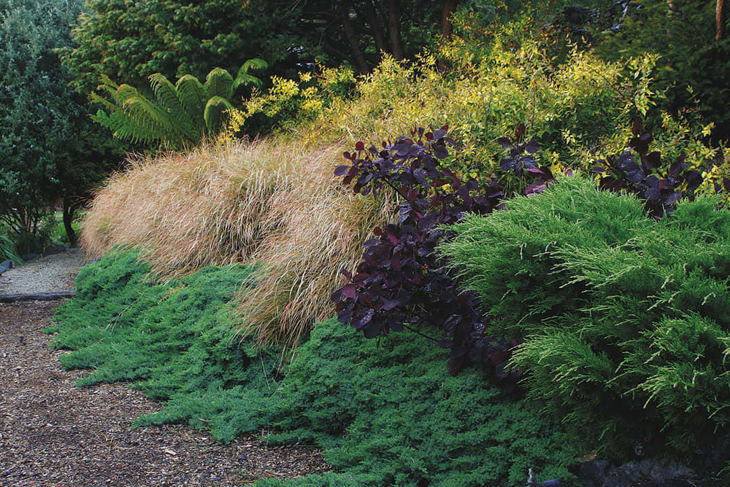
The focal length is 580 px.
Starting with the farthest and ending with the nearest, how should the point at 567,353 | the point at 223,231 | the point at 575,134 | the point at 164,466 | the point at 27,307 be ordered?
1. the point at 27,307
2. the point at 223,231
3. the point at 575,134
4. the point at 164,466
5. the point at 567,353

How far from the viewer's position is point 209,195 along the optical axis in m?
5.92

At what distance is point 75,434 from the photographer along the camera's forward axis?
3395mm

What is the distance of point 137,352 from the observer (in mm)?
4660

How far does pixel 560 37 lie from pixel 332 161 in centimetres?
526

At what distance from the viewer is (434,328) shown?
3.45m

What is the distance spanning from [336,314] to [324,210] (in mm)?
997

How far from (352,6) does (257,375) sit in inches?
339

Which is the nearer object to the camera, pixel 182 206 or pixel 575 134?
pixel 575 134

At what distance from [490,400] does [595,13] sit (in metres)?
7.68

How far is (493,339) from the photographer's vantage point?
2.90 metres

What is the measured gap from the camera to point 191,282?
5133 millimetres

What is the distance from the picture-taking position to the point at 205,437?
3.36 metres

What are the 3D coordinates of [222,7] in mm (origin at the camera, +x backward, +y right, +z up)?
(-9555, -2361, 3902)

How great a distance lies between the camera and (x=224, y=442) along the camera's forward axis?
3.28 metres

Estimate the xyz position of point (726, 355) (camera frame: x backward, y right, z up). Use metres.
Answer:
(-1.70, 1.06, -0.33)

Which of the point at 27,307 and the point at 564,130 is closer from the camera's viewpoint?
the point at 564,130

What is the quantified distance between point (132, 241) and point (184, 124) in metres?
3.23

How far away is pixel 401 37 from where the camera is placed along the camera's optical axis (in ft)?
35.0

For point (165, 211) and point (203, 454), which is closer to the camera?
point (203, 454)

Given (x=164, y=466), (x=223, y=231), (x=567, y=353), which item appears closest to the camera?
(x=567, y=353)

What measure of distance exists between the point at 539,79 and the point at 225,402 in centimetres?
312

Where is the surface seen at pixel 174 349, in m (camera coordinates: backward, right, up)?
(-4.51, -1.48, -0.83)
